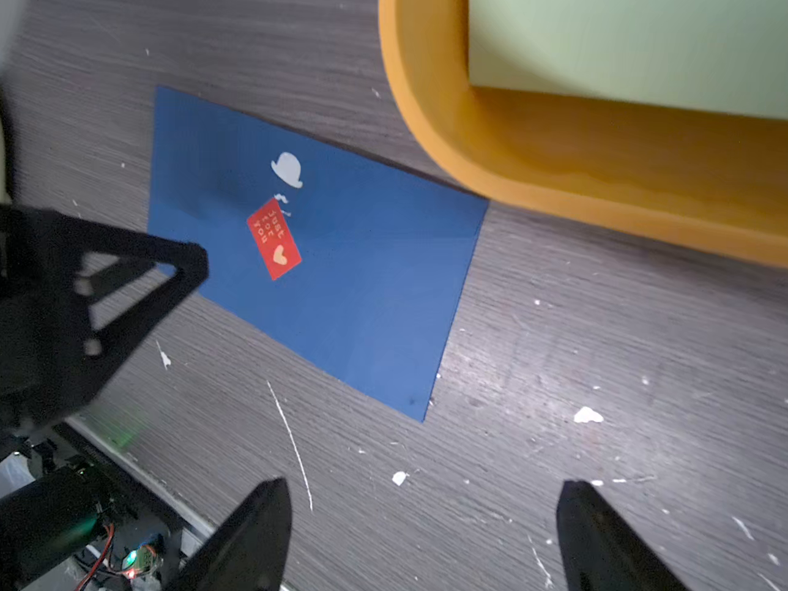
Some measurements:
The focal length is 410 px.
The planar move that aligns the end effector with the red envelope at x=267, y=221 is 9.9 cm left and 0.3 cm up.
With respect to the gripper tips, the lateral displacement of the navy envelope at x=361, y=307 is 4.2 cm left.
The gripper's remaining advance to be level with the red envelope at x=267, y=221 is 15.8 cm.
Only counting the approach direction, the navy envelope at x=361, y=307 is forward of the fingertip plane by 12.3 cm.
